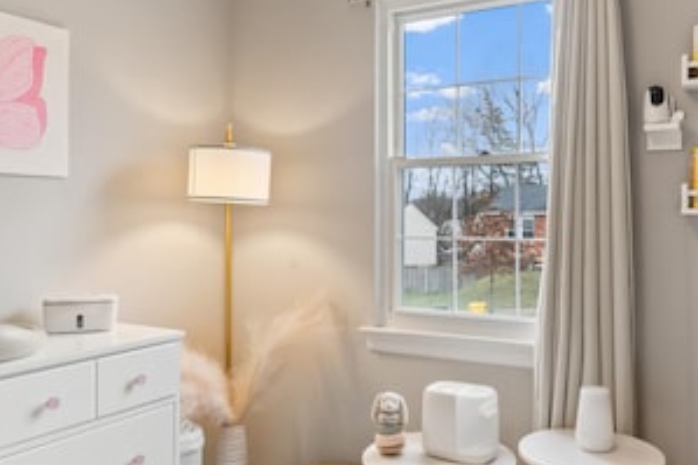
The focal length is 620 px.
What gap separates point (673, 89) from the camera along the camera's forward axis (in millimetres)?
1895

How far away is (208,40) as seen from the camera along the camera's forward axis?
9.57 feet

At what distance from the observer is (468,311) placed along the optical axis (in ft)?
8.03

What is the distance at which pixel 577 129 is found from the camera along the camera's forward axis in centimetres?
200

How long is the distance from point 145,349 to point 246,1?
1.71 metres

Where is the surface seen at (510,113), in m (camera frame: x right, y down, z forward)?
(0.64, -0.47, 2.33)

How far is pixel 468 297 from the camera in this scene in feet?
8.06

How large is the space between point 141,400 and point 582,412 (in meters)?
1.39

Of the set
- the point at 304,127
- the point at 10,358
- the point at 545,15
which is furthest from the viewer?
the point at 304,127

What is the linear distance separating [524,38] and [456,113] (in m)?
0.39

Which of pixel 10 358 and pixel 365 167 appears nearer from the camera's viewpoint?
pixel 10 358

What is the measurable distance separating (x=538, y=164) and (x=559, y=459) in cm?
105

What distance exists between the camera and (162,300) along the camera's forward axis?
275cm

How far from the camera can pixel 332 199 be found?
8.88 ft

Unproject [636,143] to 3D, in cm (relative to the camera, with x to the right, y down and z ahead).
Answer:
(97, -30, 197)

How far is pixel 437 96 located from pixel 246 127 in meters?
0.97

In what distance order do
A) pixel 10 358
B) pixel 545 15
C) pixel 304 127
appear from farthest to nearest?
pixel 304 127, pixel 545 15, pixel 10 358

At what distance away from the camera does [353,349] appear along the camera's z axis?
2.67 metres

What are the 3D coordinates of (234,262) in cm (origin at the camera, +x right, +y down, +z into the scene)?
(-52, 14, 302)

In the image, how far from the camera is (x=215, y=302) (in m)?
2.98

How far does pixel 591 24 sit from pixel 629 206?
0.62 meters

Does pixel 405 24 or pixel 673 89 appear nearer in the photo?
pixel 673 89
